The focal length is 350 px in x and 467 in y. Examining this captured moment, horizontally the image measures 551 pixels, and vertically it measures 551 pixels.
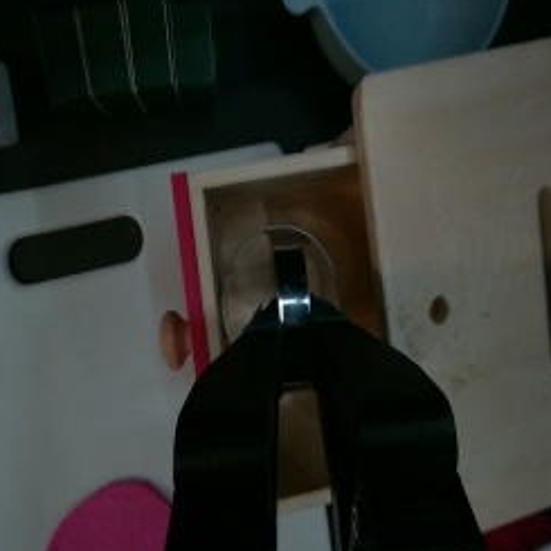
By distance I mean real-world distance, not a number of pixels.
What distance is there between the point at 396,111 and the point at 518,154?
0.056m

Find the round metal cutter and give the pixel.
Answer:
[291,232]

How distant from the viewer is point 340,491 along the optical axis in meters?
0.102

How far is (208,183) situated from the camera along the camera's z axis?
5.55 inches

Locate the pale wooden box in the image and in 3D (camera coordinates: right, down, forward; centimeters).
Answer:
(448, 201), at (7.1, -2.3, 14.4)

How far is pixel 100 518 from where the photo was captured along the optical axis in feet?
0.731

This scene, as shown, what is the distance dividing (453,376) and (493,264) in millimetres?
40

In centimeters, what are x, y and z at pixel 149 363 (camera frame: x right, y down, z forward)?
(-8.2, 4.3, 22.8)

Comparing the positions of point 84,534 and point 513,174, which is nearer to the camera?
point 513,174

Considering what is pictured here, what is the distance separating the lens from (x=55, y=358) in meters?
0.220

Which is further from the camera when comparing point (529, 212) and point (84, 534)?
point (84, 534)

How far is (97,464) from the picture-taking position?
0.225 m

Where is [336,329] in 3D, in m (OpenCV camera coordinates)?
(0.018, 0.012, 0.107)

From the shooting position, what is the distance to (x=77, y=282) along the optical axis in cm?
22.0

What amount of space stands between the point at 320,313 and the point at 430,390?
4.7 centimetres

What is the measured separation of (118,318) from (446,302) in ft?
0.622

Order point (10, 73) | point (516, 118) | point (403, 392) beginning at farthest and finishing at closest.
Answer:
1. point (10, 73)
2. point (516, 118)
3. point (403, 392)

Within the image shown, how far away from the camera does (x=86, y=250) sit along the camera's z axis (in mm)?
220

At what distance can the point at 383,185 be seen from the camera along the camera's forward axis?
0.458 ft
